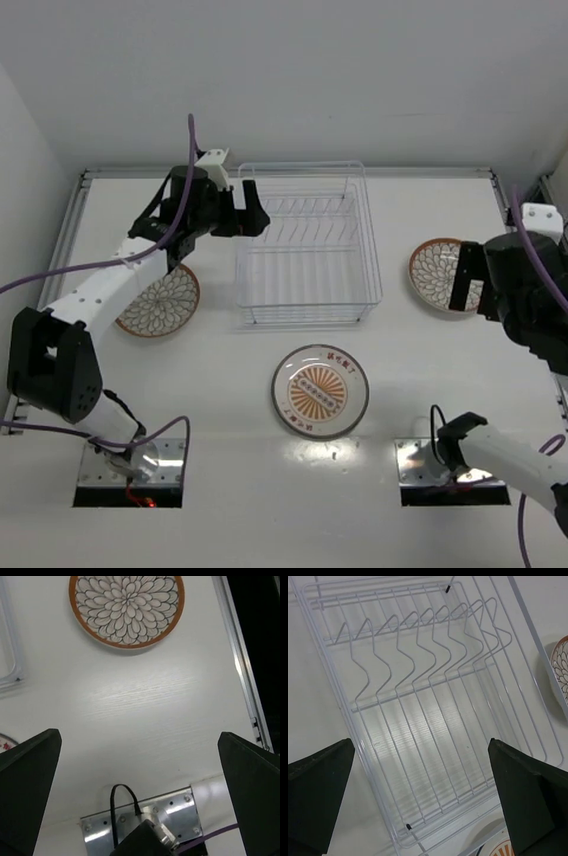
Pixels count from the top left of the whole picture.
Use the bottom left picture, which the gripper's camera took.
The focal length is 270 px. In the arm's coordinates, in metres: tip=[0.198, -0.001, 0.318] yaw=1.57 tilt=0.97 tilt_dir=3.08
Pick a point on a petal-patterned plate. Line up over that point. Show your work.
Petal-patterned plate: pixel (127, 593)
Where the gripper would land: (122, 732)
Gap right in the picture ≈ 0.007 m
Gap up in the picture ≈ 0.257 m
Picture right, in the arm's axes = (cos(yaw), sin(yaw)) = (cos(1.57), sin(1.57)) = (0.001, 1.000)
Picture up, in the arm's axes = (-sin(yaw), cos(yaw)) = (-1.000, 0.001)
Move = gap right · picture right + gap up · picture up = 0.007 · (0.001, 1.000) + 0.257 · (-1.000, 0.001) = (-0.257, 0.007) m
Goal = tip + move = (0.198, -0.001) + (-0.257, 0.007) = (-0.059, 0.006) m
Length of the move = √((-0.257)² + 0.007²) = 0.257 m
Lined up before the move (within 0.02 m)? 0.257 ≥ 0.02, so no
